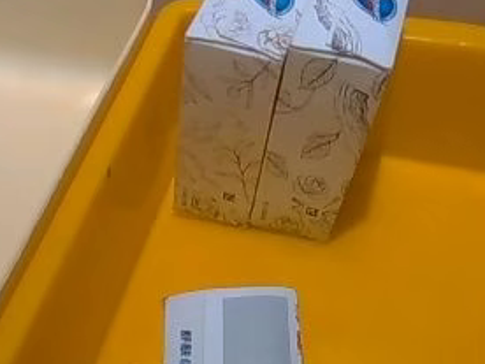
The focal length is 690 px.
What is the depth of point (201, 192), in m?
0.301
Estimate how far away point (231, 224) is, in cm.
31.4
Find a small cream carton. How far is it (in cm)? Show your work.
Location: (347, 37)
Edges: (281, 83), (376, 109)
Size in the image = sqrt((376 - 281)^2 + (109 - 83)^2) = 98 px
Real size: about 3.4 cm
Distance from the camera = focal length * real size / size in the image = 690 * 3.4 / 98 = 23.9 cm
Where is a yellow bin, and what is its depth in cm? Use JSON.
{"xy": [459, 319], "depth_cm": 28.2}
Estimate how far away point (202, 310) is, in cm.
16.5
